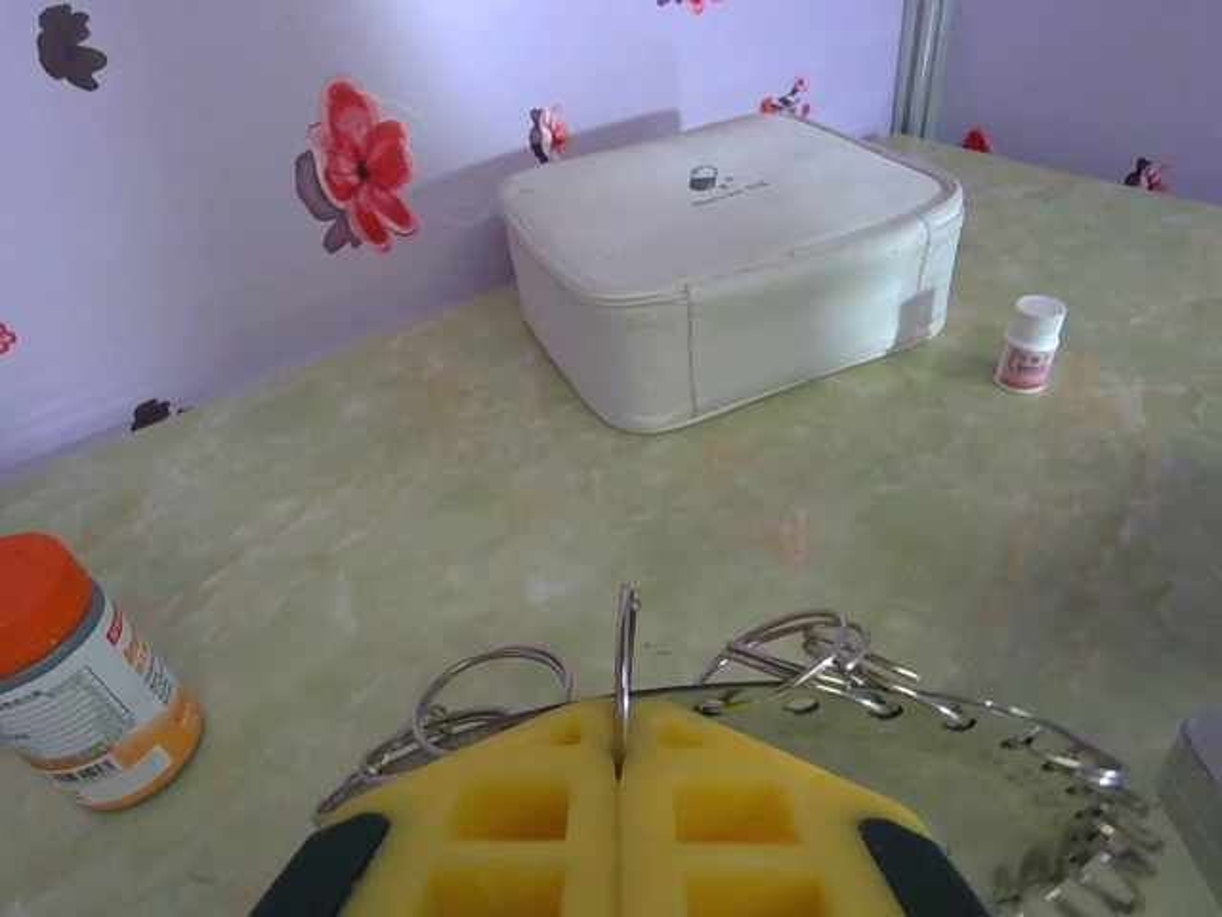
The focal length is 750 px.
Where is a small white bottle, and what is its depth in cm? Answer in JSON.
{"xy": [1033, 335], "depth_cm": 41.2}
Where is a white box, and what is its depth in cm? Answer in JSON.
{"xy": [728, 262], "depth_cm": 40.8}
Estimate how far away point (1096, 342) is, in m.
0.466
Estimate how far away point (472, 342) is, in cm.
55.2
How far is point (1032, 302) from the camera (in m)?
0.415
